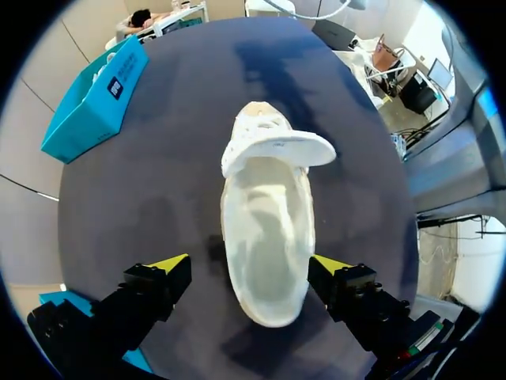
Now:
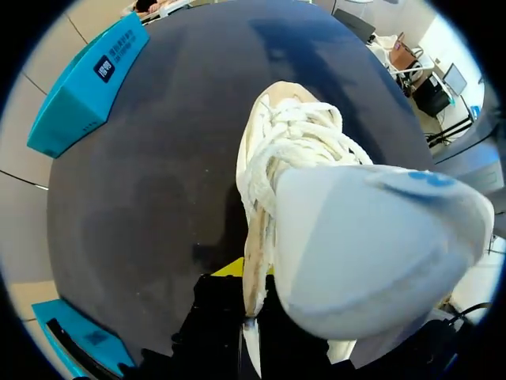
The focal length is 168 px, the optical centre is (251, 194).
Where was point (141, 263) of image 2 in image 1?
[148, 239]
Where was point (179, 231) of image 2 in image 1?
[179, 211]
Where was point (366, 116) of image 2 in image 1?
[324, 120]
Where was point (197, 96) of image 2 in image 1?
[191, 114]
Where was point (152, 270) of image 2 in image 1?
[157, 244]
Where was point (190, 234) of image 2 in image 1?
[187, 213]
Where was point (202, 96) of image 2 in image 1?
[195, 113]
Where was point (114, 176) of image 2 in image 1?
[127, 175]
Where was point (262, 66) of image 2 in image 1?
[240, 87]
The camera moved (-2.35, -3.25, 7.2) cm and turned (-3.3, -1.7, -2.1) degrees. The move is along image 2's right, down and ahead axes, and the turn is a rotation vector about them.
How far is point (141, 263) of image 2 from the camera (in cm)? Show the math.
In image 1: (148, 239)
Lens distortion: too large to triangulate
Depth ≈ 16.6 cm
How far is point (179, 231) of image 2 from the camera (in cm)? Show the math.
In image 1: (179, 211)
Lens distortion: too large to triangulate
Depth ≈ 17.3 cm
